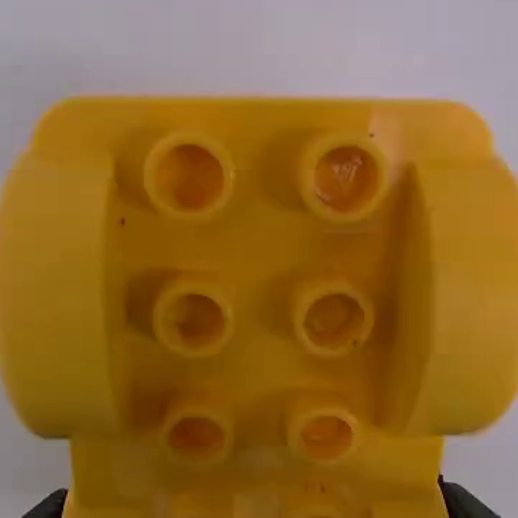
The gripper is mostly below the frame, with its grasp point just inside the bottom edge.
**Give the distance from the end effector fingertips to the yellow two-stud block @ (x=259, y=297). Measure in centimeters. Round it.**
Estimated at 4 centimeters.

